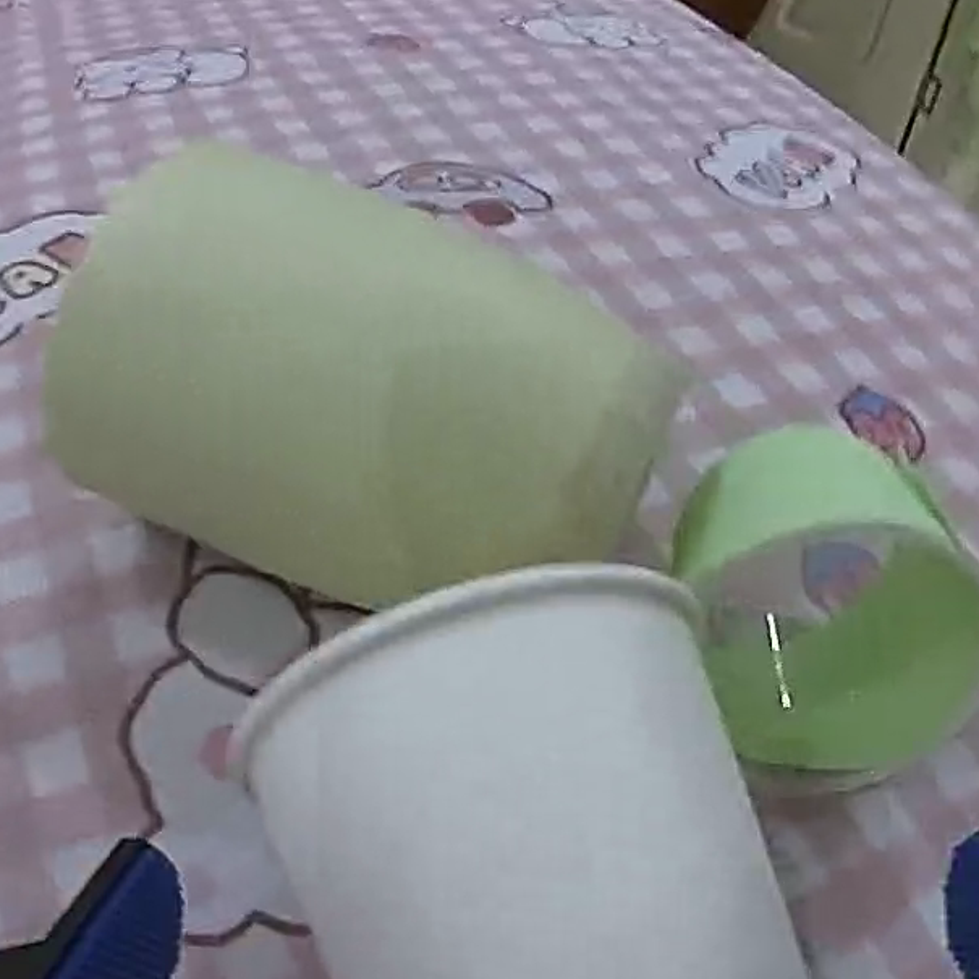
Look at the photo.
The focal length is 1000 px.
Query: If the white paper cup at 552,928 is towed to the left on screen, is it being pulled toward the large pale green cup at 342,377?
Result: Yes
Query: At a constant speed, which of the white paper cup at 552,928 or the large pale green cup at 342,377 would the camera reach sooner if heading straight for it?
Result: The white paper cup
Query: If the image were flipped left-to-right, on which side of the small green cup at 835,604 would the large pale green cup at 342,377 be, left or right?
Result: Right
Query: If a sheet slid horizontally across the camera's lens and covered the white paper cup at 552,928 before the small green cup at 835,604, which side did it come in from, left or right?
Result: Left
Query: Sweeping a ruler's edge top-to-bottom across the picture, which object does it meet first, the large pale green cup at 342,377 or the small green cup at 835,604?
Result: The large pale green cup
